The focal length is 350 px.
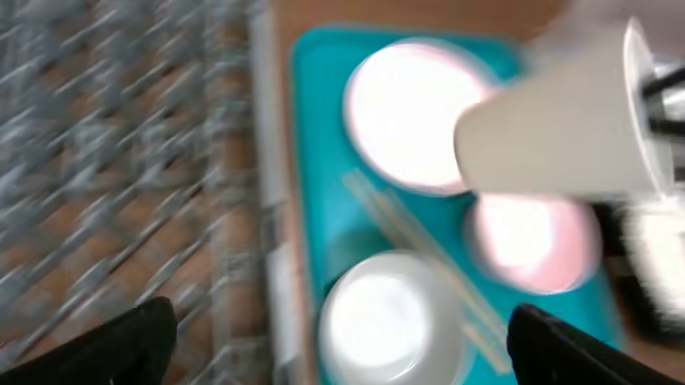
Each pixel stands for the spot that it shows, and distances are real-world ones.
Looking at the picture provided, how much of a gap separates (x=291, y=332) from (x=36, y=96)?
309 millimetres

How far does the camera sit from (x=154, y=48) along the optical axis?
0.34 m

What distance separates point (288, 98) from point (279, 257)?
0.682 feet

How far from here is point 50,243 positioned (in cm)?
27.6

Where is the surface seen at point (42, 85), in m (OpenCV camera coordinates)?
(-0.271, -0.098, 0.309)

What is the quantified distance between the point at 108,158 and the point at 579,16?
19.32 inches

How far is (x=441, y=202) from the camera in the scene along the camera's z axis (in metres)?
0.37

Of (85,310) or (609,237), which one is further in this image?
(609,237)

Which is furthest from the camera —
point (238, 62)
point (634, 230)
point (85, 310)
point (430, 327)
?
point (634, 230)

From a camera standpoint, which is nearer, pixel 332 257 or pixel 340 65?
pixel 332 257

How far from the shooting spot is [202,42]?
0.36 m

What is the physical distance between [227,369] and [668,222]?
535mm

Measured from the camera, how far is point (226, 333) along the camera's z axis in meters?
0.28

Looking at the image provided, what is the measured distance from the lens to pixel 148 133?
1.032 feet

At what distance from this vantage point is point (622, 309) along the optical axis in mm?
372

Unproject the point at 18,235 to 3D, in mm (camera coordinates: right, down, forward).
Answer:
(-256, 33, 272)

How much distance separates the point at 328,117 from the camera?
14.74 inches
